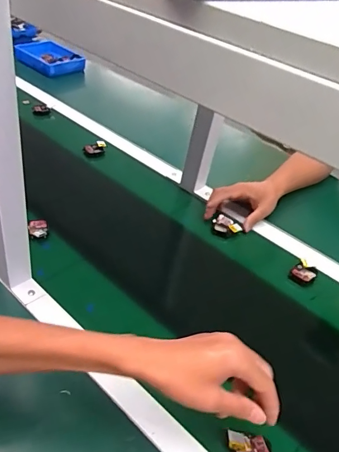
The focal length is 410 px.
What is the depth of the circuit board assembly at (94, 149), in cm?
94.4
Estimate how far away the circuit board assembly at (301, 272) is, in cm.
70.2
